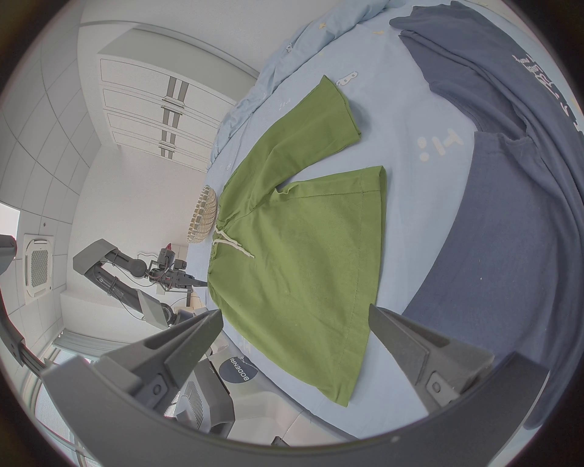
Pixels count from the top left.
How far is the spot at (431, 263) located from the spot at (304, 133) (centimetres)?
23.1 cm.
Report the depth value at the spot at (241, 129). Give it in centimetres.
71.6 cm.
How far off is the spot at (431, 263) from whoever took this picture (centimetres)?
10.5 cm.
